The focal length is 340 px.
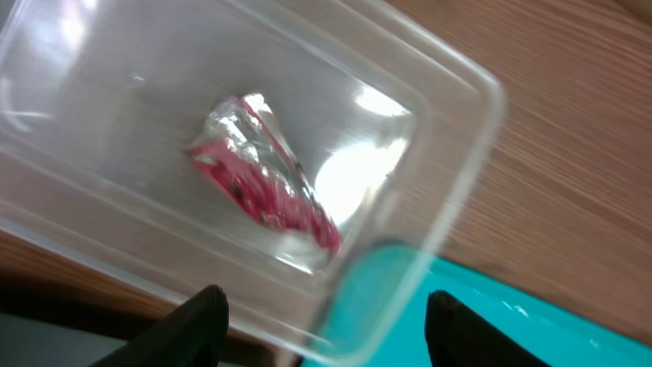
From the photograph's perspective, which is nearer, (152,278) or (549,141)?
(152,278)

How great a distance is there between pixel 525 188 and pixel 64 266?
0.393 metres

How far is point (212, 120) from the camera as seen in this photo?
0.256 meters

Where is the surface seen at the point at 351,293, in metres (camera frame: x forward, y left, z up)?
(0.295, -0.022, -0.095)

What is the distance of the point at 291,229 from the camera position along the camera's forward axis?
274 millimetres

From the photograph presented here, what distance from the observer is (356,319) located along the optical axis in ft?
0.954

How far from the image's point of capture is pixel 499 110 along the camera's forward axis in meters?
0.297

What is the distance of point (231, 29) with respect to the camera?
263 millimetres

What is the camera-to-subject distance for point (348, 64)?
0.273m

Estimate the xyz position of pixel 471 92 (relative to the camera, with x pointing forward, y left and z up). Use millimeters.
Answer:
(291, -124, 78)

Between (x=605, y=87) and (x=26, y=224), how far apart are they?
499 millimetres

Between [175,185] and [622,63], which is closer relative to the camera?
[175,185]

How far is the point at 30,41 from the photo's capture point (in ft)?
0.816

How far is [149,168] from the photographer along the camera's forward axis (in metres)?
0.266

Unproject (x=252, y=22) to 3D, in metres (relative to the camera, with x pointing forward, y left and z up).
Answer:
(0.264, 0.057, 0.125)

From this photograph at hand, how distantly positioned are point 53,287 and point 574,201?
453 millimetres

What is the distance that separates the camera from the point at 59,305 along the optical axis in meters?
0.268

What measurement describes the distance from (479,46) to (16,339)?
0.440 metres

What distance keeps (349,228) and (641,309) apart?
310 millimetres

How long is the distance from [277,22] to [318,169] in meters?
0.119

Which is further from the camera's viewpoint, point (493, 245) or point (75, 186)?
point (493, 245)
